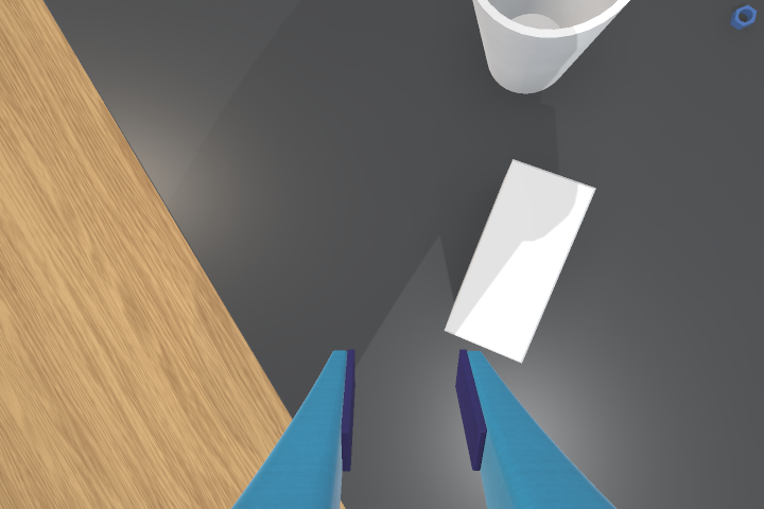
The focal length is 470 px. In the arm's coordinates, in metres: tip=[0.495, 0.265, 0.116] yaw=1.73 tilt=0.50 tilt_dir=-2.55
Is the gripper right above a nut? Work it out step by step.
Nut: pixel (749, 15)
Where the gripper would land: (448, 289)
Gap right in the picture ~ 0.156 m
Gap up in the picture ~ 0.153 m
Picture right, in the arm's axes = (cos(yaw), sin(yaw)) = (cos(1.73), sin(1.73)) = (-0.159, 0.987)
Picture up, in the arm's axes = (-sin(yaw), cos(yaw)) = (-0.987, -0.159)
Move = gap right * picture right + gap up * picture up = 0.156 * (-0.159, 0.987) + 0.153 * (-0.987, -0.159) = (-0.176, 0.130) m
New position = tip + move = (0.495, 0.265) + (-0.176, 0.130) = (0.319, 0.395) m
Distance to move = sqrt((-0.176)**2 + 0.130**2) = 0.219 m
Lined up (within 0.02 m)? 0.219 >= 0.02, so no
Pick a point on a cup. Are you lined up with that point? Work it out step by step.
Cup: pixel (539, 49)
Where the gripper would land: (448, 289)
Gap right in the picture ~ 0.040 m
Gap up in the picture ~ 0.109 m
Picture right, in the arm's axes = (cos(yaw), sin(yaw)) = (cos(1.73), sin(1.73)) = (-0.159, 0.987)
Picture up, in the arm's axes = (-sin(yaw), cos(yaw)) = (-0.987, -0.159)
Move = gap right * picture right + gap up * picture up = 0.040 * (-0.159, 0.987) + 0.109 * (-0.987, -0.159) = (-0.114, 0.022) m
New position = tip + move = (0.495, 0.265) + (-0.114, 0.022) = (0.381, 0.287) m
Distance to move = sqrt((-0.114)**2 + 0.022**2) = 0.116 m
Lined up (within 0.02 m)? 0.116 >= 0.02, so no
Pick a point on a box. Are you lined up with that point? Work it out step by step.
Box: pixel (518, 259)
Where the gripper would land: (448, 289)
Gap right in the picture ~ 0.034 m
Gap up in the picture ~ 0.025 m
Picture right, in the arm's axes = (cos(yaw), sin(yaw)) = (cos(1.73), sin(1.73)) = (-0.159, 0.987)
Picture up, in the arm's axes = (-sin(yaw), cos(yaw)) = (-0.987, -0.159)
Move = gap right * picture right + gap up * picture up = 0.034 * (-0.159, 0.987) + 0.025 * (-0.987, -0.159) = (-0.030, 0.030) m
New position = tip + move = (0.495, 0.265) + (-0.030, 0.030) = (0.465, 0.295) m
Distance to move = sqrt((-0.030)**2 + 0.030**2) = 0.042 m
Lined up (within 0.02 m)? 0.042 >= 0.02, so no
